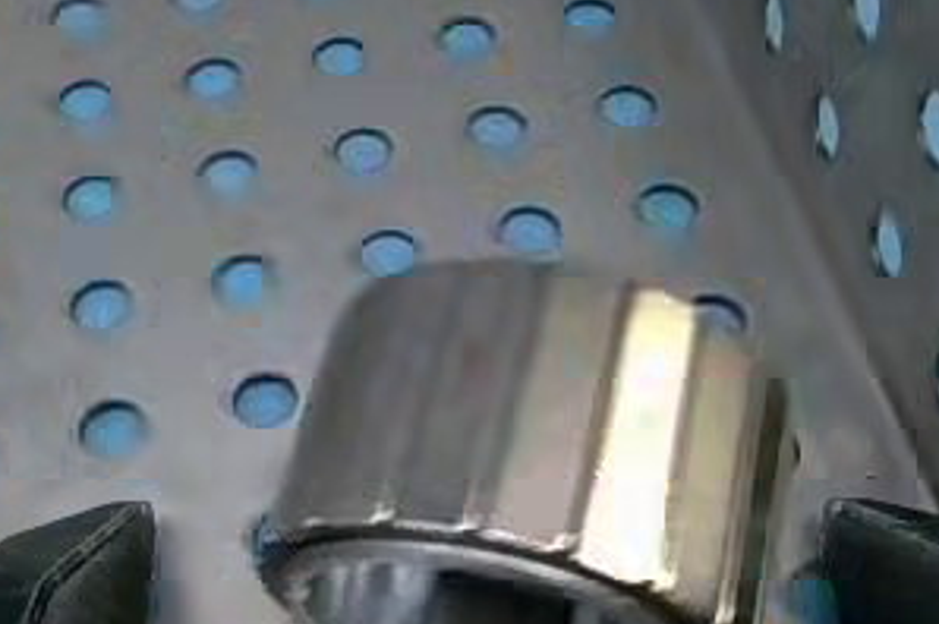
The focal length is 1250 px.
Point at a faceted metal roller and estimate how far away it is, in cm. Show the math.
Pixel: (534, 490)
Opposite edges: (294, 454), (767, 548)
Apparent size = sqrt((767 - 294)**2 + (548 - 454)**2) = 482 px
Physical size ~ 3.2 cm
Distance from the camera = focal length * physical size / apparent size = 1250 * 3.2 / 482 = 8.3 cm
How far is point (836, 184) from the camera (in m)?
0.117
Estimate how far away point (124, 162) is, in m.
0.133
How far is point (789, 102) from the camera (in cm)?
12.4
